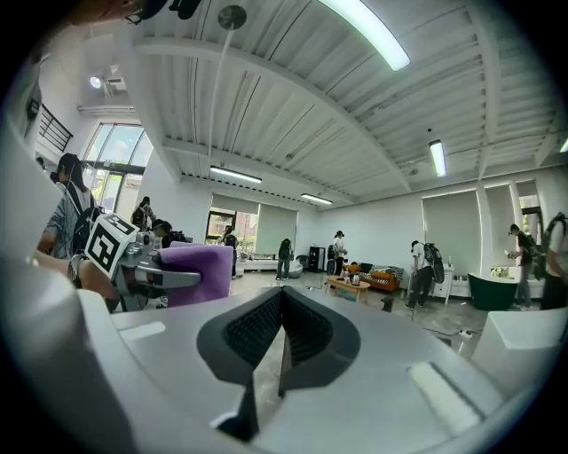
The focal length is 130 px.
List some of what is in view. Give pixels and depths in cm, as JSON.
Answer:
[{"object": "cloth", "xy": [215, 278], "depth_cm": 20.3}]

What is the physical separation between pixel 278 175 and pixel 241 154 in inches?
37.07

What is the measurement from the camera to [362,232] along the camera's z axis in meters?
4.153

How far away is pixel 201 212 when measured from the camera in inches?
158.61

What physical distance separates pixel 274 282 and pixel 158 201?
14.154 ft

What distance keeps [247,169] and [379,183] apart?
3.578 metres

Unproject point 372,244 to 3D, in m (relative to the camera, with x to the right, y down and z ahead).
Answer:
(2.903, 0.845, 3.811)

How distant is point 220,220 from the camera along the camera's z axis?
4.443 meters

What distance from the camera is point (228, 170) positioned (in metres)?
2.723

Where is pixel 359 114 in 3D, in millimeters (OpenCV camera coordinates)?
(1052, -1402, 1396)

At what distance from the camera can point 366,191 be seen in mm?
3795

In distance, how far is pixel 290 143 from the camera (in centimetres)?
221.6

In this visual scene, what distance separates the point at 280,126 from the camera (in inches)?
72.78

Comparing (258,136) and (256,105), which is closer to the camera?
(256,105)

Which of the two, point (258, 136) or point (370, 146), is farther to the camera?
point (258, 136)

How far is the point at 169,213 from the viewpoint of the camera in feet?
11.374

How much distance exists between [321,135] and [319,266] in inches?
195.20

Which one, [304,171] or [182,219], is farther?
[182,219]
